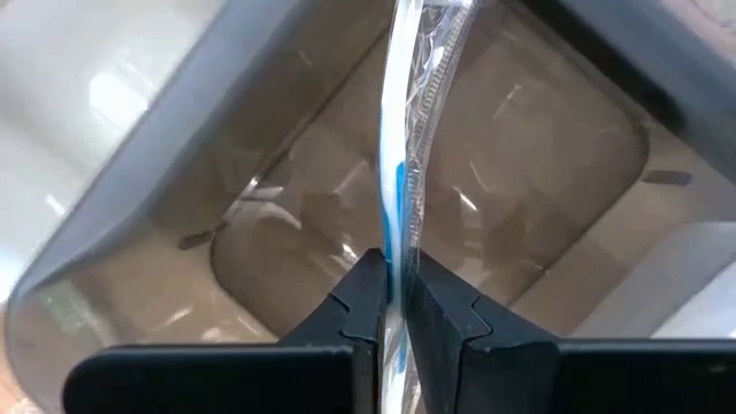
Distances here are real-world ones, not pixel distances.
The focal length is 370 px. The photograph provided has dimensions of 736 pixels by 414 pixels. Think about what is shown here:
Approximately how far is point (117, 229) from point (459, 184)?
15.7 centimetres

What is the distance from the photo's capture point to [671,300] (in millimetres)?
137

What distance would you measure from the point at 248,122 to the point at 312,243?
0.193ft

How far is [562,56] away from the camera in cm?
14.5

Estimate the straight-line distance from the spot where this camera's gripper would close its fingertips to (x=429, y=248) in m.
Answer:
0.053

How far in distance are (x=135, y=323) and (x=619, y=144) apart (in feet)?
0.754

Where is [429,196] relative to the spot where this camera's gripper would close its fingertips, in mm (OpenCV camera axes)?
(16, -21, 47)

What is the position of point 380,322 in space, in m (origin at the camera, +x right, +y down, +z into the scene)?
(0.002, 0.021, 0.065)

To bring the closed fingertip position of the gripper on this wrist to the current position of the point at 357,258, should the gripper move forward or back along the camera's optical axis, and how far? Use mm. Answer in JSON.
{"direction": "forward", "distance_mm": 56}

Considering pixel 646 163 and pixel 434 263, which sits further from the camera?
pixel 646 163

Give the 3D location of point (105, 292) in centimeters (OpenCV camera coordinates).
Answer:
(-12.5, 4.3, 17.8)

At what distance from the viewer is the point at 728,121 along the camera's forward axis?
0.119 meters

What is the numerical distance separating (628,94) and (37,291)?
0.278m

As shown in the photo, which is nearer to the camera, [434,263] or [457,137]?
[434,263]

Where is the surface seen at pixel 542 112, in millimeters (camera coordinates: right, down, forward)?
(70, -36, 147)

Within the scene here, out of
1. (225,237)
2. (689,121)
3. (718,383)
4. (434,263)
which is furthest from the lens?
(225,237)

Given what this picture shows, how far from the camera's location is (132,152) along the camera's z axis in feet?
0.551

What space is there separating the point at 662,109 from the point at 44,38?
26.0 cm

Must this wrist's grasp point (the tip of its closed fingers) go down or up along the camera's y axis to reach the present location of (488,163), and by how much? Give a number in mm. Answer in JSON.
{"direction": "up", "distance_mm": 34}

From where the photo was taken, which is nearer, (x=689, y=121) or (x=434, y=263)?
(x=434, y=263)

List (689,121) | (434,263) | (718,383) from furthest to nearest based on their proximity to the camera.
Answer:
(689,121)
(434,263)
(718,383)

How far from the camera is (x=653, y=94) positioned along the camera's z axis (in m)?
0.134

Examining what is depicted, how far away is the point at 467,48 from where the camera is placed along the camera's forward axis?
0.148 m

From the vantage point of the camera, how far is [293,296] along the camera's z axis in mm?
170

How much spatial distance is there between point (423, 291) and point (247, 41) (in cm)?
12.9

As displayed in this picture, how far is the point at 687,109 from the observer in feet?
0.420

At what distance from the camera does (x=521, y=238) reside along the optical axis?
0.155m
